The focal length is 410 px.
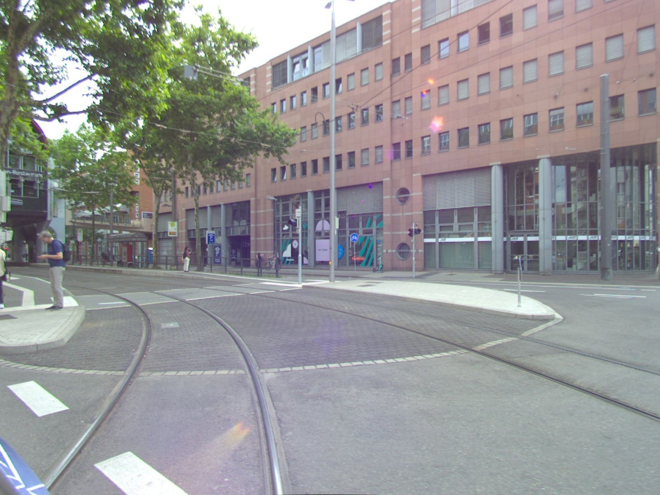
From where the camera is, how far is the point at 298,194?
37689mm

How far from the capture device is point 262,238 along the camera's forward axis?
1638 inches

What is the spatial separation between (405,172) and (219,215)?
80.5 ft

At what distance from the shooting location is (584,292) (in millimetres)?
13860

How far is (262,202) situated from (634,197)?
30325 mm

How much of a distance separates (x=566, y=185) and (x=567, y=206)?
1.24m

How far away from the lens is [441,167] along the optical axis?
1118 inches

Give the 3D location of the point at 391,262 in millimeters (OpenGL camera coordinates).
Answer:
(4670, -1122, -31225)

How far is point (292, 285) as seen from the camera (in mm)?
18842

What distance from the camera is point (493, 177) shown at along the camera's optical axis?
26.1 m

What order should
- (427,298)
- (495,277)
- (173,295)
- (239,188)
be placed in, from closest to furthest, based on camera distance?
(427,298)
(173,295)
(495,277)
(239,188)

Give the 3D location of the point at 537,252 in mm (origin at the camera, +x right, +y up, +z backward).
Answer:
(14561, -341, -28927)

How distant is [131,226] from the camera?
62513 millimetres

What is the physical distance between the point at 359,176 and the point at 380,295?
68.2ft

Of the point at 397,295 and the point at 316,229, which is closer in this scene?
the point at 397,295

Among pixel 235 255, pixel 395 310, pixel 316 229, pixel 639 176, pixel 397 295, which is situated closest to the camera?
pixel 395 310

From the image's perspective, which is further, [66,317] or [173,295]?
[173,295]

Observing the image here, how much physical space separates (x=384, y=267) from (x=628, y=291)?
1822cm

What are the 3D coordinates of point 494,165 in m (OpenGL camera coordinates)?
(10.40, 5.07, -26.04)

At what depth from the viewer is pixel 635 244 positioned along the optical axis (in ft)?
80.8

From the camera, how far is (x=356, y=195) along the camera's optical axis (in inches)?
1326

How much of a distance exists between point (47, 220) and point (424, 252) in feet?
135
